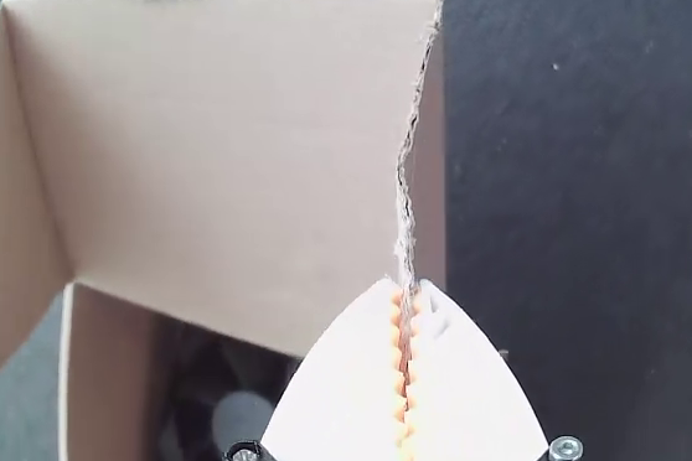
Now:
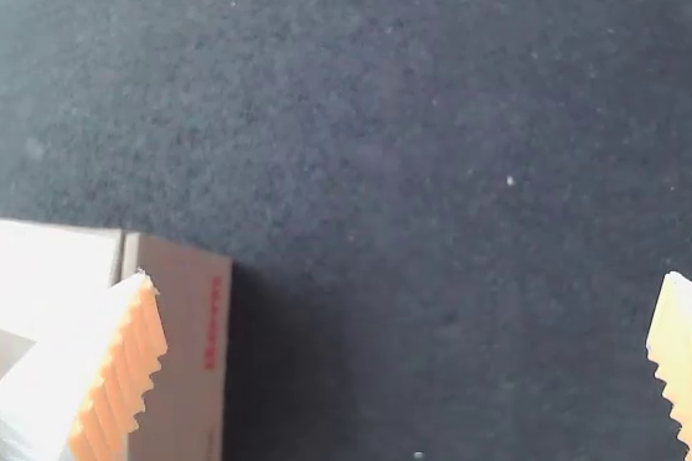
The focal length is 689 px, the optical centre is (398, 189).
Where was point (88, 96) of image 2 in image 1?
hidden
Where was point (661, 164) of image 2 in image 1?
out of view
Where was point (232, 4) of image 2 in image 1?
[553, 67]
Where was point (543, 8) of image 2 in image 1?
out of view
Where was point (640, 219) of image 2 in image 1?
out of view
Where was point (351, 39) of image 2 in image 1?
[687, 156]
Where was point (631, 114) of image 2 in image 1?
out of view
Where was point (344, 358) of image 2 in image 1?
out of view
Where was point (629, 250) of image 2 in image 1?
out of view
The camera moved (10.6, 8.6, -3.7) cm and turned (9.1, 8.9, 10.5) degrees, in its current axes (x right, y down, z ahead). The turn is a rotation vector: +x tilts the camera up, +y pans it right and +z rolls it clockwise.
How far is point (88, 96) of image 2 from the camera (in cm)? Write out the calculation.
Same point in image 1: hidden, so can't triangulate
Depth by eye ≈ 35.6 cm
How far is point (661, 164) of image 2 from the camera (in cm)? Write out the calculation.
Same point in image 1: out of view, so can't triangulate
Depth by eye ≈ 29.0 cm
